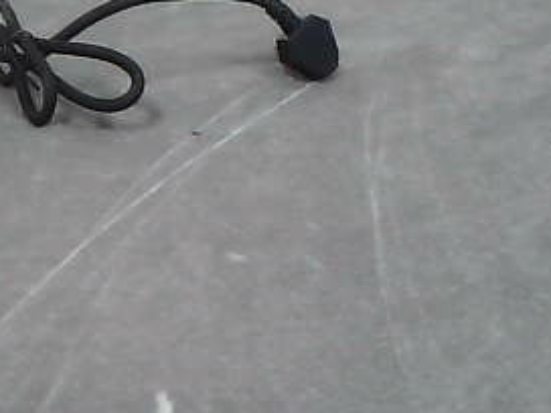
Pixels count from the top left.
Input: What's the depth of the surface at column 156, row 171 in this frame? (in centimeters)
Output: 44.0 centimeters
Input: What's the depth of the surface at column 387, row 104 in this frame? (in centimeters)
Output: 52.2 centimeters
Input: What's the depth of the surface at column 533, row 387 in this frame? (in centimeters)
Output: 31.8 centimeters
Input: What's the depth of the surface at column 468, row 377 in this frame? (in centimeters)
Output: 32.0 centimeters
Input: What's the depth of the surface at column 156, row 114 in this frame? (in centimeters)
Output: 49.7 centimeters
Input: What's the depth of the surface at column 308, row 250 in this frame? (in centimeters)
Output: 38.5 centimeters
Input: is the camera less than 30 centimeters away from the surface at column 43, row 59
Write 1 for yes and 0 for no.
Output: 0
